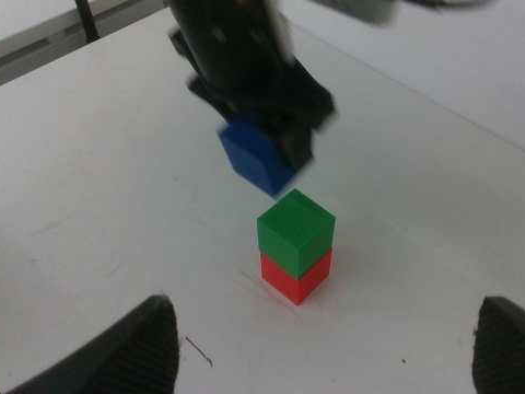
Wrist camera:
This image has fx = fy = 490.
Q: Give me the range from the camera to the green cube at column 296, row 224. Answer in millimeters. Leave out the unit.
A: 432
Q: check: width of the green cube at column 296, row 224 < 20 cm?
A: Yes.
